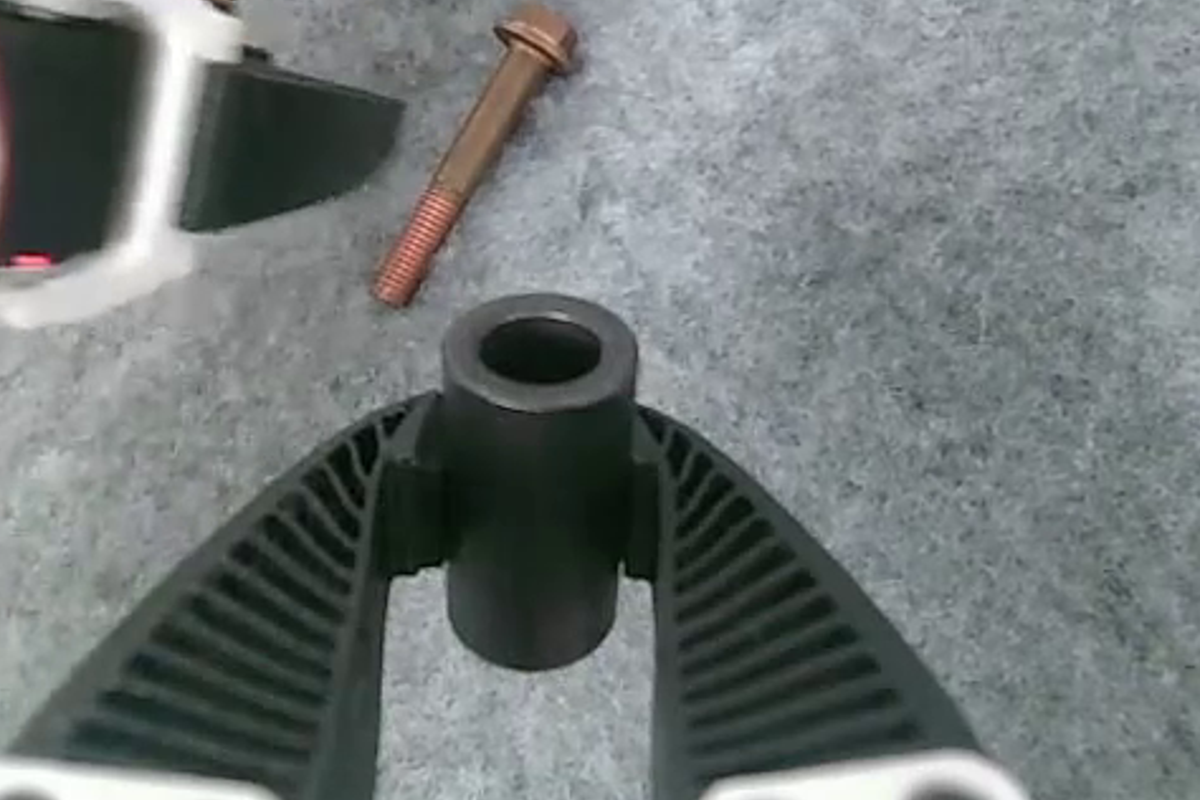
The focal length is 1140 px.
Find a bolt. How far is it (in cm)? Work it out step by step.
Position in the image: (540, 41)
Edge pixels: (404, 304), (551, 10)
Span in the image = √((551 − 404)² + (304 − 10)²) = 329 px
Real span ≈ 7.4 cm
Distance from the camera = focal length × real span ÷ span in the image = 1140 × 7.4 ÷ 329 = 25.6 cm
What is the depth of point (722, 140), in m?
0.25
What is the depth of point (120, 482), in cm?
26.4
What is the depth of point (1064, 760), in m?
0.19
